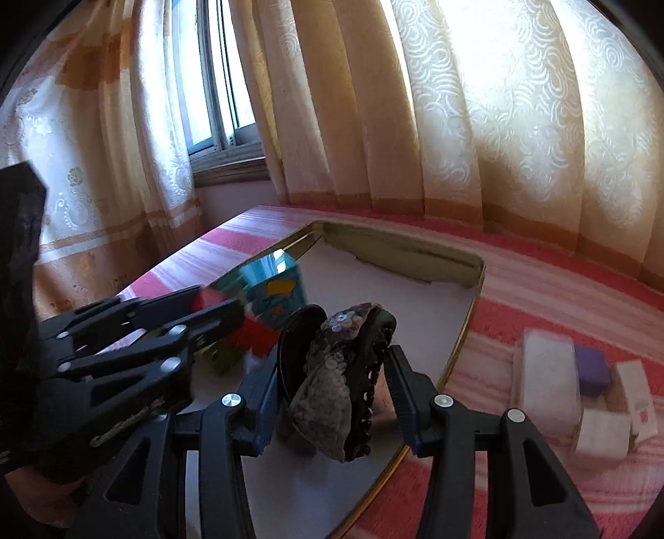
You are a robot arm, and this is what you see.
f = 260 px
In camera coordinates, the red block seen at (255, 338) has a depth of 14 cm.
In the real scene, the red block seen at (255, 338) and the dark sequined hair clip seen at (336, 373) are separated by 7 cm, point to point.
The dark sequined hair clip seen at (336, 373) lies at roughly 9 cm from the camera.
